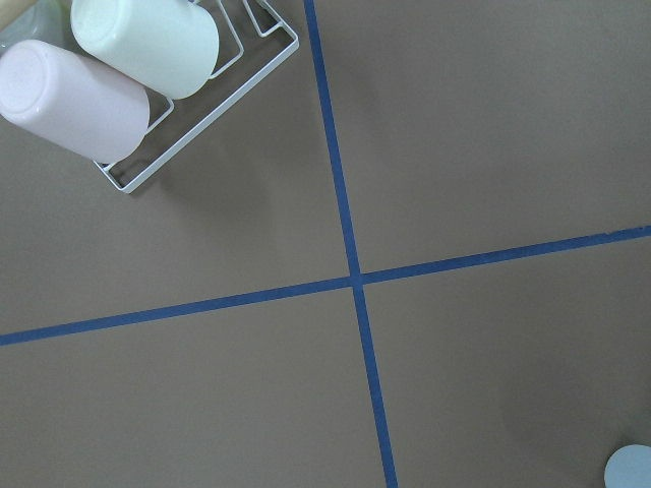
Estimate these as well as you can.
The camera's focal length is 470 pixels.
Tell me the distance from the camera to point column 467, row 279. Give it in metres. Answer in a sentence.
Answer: Its depth is about 0.437 metres.
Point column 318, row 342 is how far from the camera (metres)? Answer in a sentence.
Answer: That's 0.438 metres.
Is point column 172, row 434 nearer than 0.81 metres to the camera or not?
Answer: yes
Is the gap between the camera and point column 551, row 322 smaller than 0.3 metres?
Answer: no
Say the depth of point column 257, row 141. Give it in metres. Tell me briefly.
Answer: 0.463 metres or so.
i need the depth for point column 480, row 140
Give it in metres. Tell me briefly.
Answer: Depth: 0.452 metres.
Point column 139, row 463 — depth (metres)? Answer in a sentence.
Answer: It's about 0.434 metres away.
